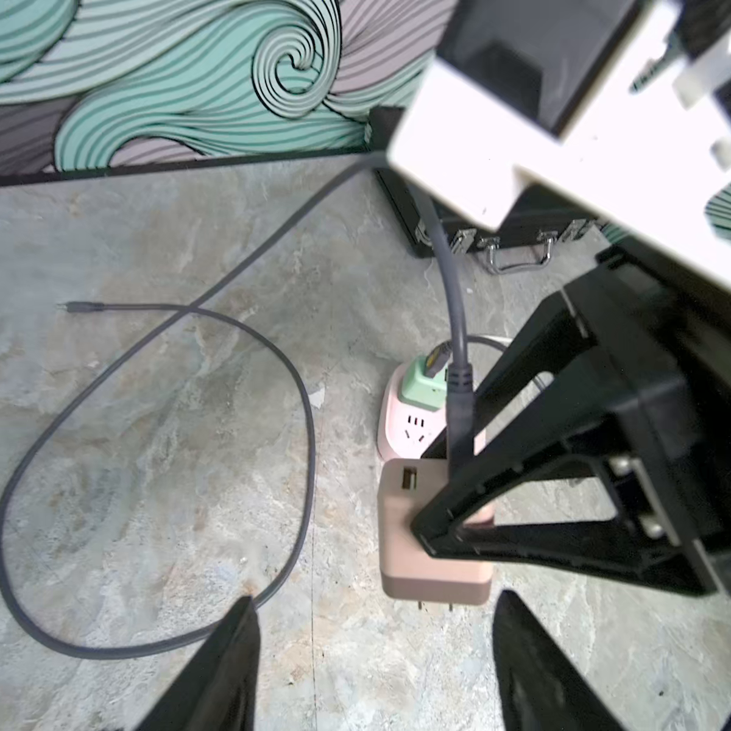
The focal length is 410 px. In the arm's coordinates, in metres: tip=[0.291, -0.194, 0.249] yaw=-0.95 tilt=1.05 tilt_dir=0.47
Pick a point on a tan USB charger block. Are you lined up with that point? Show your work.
Tan USB charger block: pixel (418, 577)
Going straight down, the gripper lands at: (288, 635)
Error right in the picture ≈ 0.028 m
Error up in the picture ≈ 0.013 m
Picture right, in the arm's axes = (cos(yaw), sin(yaw)) = (cos(-0.95), sin(-0.95)) = (0.582, -0.813)
Picture up, in the arm's axes = (-sin(yaw), cos(yaw)) = (0.813, 0.582)
Move = error right × picture right + error up × picture up = 0.028 × (0.582, -0.813) + 0.013 × (0.813, 0.582) = (0.027, -0.015) m
New position = tip + move = (0.291, -0.194) + (0.027, -0.015) = (0.318, -0.209) m
Distance to move = √(0.027² + (-0.015)²) = 0.031 m
Lined up (within 0.02 m)? 0.031 ≥ 0.02, so no
